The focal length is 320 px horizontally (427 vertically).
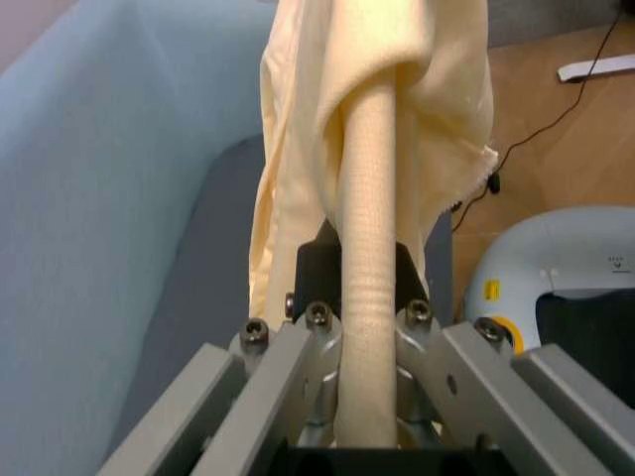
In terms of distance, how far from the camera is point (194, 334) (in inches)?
25.48

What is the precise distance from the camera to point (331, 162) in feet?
0.409

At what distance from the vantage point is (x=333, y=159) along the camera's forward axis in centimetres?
12.4

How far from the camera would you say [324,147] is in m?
0.122

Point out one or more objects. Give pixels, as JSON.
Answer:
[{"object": "shirt", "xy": [289, 149]}]

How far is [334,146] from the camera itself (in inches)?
4.81
